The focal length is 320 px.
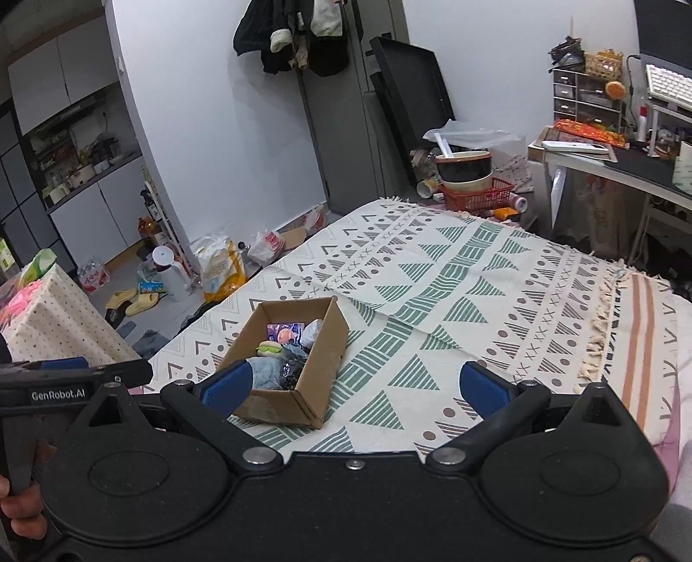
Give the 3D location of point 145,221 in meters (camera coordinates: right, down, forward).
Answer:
(-1.599, -0.485, 2.055)

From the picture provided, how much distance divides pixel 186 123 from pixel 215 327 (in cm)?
113.7

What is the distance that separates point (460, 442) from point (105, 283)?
273.2 cm

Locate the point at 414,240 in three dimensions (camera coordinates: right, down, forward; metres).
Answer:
(0.145, -0.109, 0.777)

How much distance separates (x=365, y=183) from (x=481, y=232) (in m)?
1.103

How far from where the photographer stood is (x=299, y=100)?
162.8 cm

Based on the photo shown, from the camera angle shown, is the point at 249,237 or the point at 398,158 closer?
the point at 398,158

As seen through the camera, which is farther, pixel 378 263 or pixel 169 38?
pixel 169 38

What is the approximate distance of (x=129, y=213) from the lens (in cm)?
210.6

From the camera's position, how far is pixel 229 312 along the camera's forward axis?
27.90 inches

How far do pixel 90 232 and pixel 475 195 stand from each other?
2666 millimetres

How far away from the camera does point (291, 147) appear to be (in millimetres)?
1719

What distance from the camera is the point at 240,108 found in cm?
140.0

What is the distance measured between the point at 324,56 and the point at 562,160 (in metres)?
1.202

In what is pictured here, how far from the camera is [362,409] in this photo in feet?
1.476

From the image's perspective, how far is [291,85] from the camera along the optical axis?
1546 mm

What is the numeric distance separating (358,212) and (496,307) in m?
0.537

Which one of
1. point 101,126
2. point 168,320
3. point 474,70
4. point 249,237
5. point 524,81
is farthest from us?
point 101,126

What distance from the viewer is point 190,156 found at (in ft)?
4.338

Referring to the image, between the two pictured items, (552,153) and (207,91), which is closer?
(552,153)

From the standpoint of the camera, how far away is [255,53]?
4.278 ft

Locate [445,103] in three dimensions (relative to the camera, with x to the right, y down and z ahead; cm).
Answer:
(34.8, -69.9, 107.0)

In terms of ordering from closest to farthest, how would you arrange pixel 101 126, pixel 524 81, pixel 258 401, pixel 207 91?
pixel 258 401 < pixel 524 81 < pixel 207 91 < pixel 101 126
